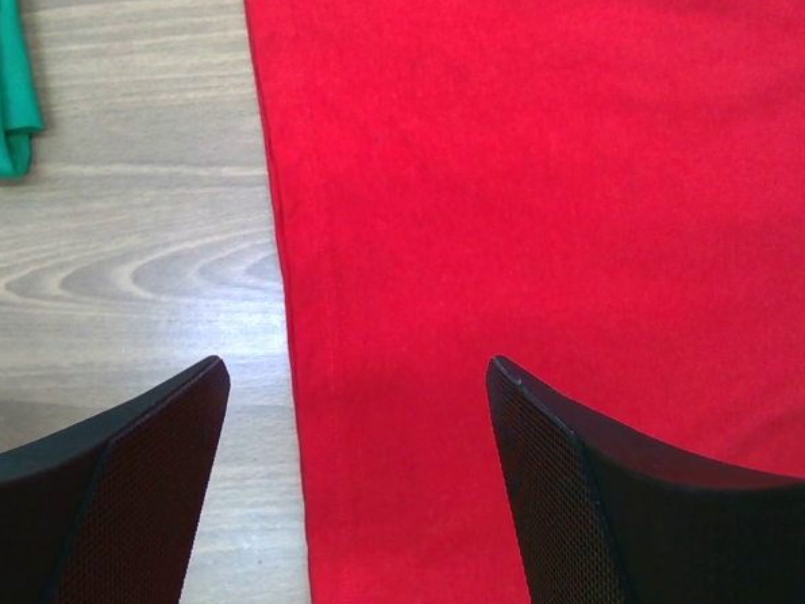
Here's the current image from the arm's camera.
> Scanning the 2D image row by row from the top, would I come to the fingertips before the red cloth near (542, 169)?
No.
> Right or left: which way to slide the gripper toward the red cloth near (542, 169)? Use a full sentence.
For alignment with the red cloth near (542, 169), the direction of travel is right.
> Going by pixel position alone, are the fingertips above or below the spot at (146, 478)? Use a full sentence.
The fingertips appear above the spot at (146, 478) in the image.
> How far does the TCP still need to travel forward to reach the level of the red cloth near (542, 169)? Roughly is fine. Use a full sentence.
The remaining forward travel before the fingers are even with the red cloth near (542, 169) is 13 centimeters.
